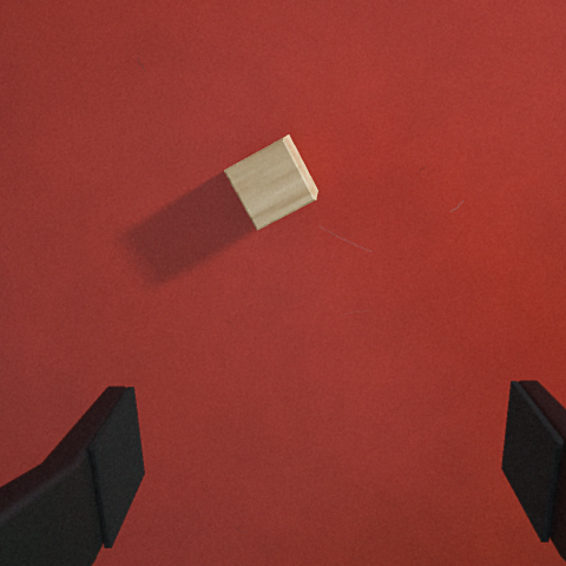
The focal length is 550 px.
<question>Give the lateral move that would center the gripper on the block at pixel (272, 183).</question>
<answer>20 mm left</answer>
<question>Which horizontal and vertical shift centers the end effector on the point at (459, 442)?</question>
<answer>92 mm right / 136 mm down</answer>
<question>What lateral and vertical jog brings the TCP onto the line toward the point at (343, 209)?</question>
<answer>17 mm right / 11 mm up</answer>
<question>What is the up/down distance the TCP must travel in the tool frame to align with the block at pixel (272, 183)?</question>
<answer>29 mm up</answer>
